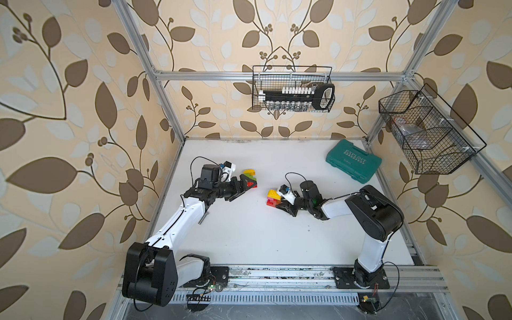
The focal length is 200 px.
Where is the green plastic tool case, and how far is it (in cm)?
(360, 165), 105.0 cm
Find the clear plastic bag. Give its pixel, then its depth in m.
(405, 128), 0.739 m
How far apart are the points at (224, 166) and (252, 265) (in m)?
0.41
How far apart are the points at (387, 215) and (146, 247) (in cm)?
58.3
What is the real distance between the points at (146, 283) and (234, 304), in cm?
41.5
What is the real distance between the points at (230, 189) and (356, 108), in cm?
83.1
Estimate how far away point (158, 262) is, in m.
0.40
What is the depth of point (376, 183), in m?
1.03
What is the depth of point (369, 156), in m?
1.08
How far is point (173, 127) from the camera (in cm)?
117.1
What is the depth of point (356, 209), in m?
0.53
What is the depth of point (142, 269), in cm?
44.3
